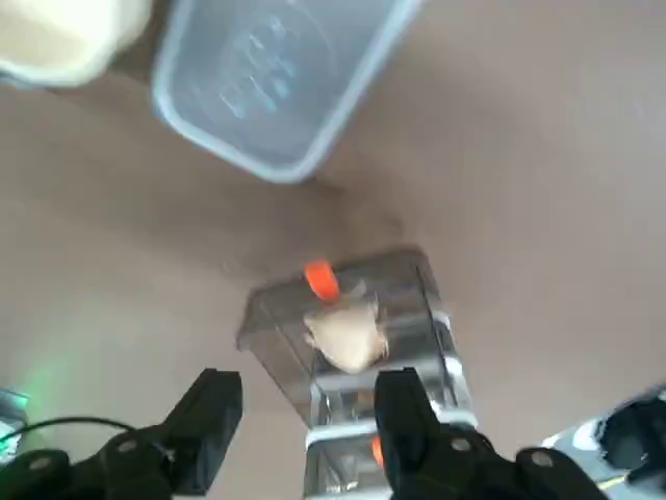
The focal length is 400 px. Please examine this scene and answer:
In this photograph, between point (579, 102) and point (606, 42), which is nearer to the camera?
point (606, 42)

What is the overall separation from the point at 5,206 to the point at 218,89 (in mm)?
200

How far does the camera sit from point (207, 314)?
1.230 feet

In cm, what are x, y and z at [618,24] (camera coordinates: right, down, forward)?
(16.0, -13.0, 22.6)

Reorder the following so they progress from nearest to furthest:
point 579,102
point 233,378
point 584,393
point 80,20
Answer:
point 233,378 < point 80,20 < point 579,102 < point 584,393

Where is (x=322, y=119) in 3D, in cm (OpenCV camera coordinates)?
(-0.9, -8.8, 26.1)

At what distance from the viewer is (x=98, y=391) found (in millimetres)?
455

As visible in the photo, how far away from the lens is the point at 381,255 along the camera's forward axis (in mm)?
330

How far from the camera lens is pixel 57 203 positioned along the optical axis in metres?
0.30

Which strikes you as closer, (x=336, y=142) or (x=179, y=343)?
(x=336, y=142)

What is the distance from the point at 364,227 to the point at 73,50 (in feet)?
0.68

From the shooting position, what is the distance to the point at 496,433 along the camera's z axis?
492mm

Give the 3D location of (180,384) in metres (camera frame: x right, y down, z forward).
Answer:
(-0.172, 0.144, 0.443)

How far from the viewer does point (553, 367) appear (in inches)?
16.19

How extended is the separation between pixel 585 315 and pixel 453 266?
14.2 centimetres

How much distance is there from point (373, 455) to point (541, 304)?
0.657 ft

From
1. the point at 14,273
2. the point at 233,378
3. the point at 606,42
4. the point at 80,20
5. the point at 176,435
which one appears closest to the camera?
the point at 176,435

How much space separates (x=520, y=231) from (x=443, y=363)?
0.12 metres

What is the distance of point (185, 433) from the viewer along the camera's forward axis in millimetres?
99

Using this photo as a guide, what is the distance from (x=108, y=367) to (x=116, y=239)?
18.1 cm

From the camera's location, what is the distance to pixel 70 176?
0.953 ft

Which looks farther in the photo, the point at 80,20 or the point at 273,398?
the point at 273,398

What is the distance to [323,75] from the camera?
0.803 feet
